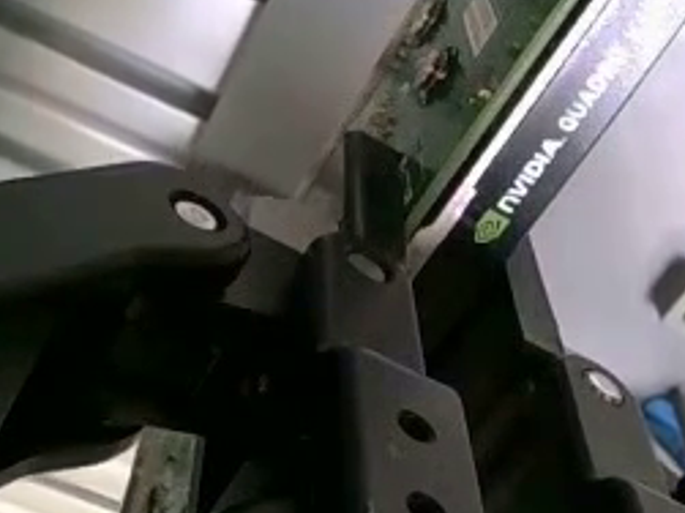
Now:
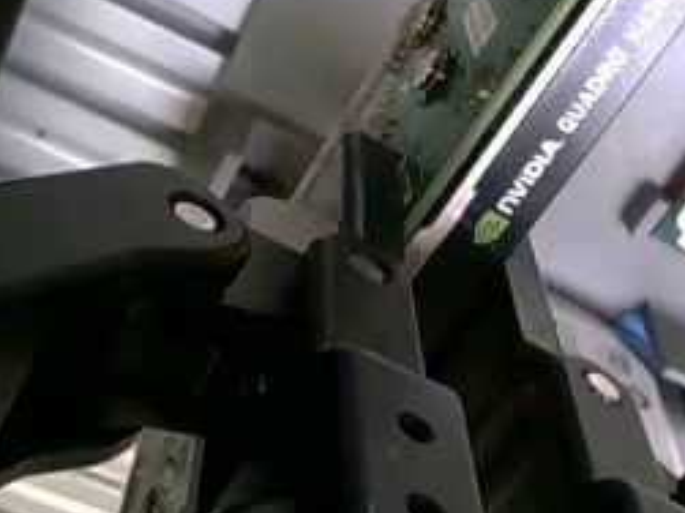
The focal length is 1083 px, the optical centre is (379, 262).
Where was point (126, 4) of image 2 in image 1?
[88, 60]
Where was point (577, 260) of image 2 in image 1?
[601, 342]
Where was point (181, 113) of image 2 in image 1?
hidden
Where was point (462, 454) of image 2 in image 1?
on the gripper
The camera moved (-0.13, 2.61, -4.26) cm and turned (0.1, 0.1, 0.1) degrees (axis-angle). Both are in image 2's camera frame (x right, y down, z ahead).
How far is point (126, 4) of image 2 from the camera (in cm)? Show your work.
In image 1: (88, 60)
Lens distortion: small
Without the rotation = (88, 60) rotated by (-0.1, -0.1, -0.1) degrees = (86, 62)
Disparity in y = 62 − 4 = 58 px
Pixels from centre = 62 − 262 = -200 px
Depth = (focal length × move down − pixels from centre × move ahead) ÷ disparity = (1083 × 2.61 − (-200) × (-4.26)) ÷ 58 = (2826.63 − 852) ÷ 58 = 1974.63 ÷ 58 = 34.0 cm
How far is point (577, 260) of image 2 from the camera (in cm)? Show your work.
In image 1: (601, 342)
Lens distortion: small
Without the rotation = (601, 342) rotated by (-0.1, -0.1, -0.1) degrees = (599, 343)
Disparity in y = 343 − 260 = 83 px
Pixels from centre = 343 − 262 = 81 px
Depth = (focal length × move down − pixels from centre × move ahead) ÷ disparity = (1083 × 2.61 − 81 × (-4.26)) ÷ 83 = (2826.63 − (-345.06)) ÷ 83 = 3171.69 ÷ 83 = 38.2 cm
